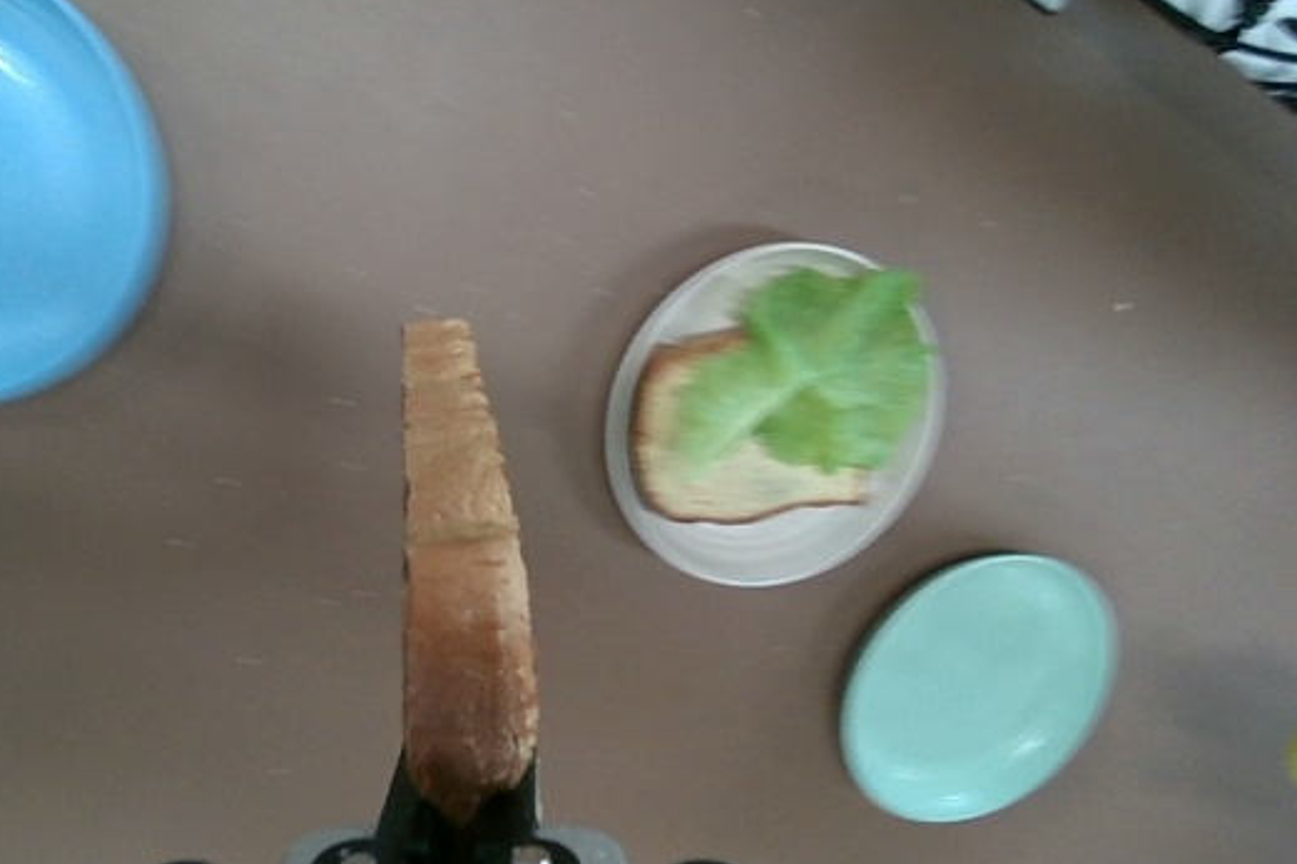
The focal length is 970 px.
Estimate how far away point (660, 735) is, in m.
0.61
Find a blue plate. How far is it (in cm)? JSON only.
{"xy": [977, 690], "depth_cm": 65.0}
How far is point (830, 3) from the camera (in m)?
0.50
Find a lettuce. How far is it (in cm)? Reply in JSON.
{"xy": [827, 379], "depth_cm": 51.0}
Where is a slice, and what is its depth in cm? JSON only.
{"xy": [466, 608], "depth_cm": 12.4}
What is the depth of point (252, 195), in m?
0.46
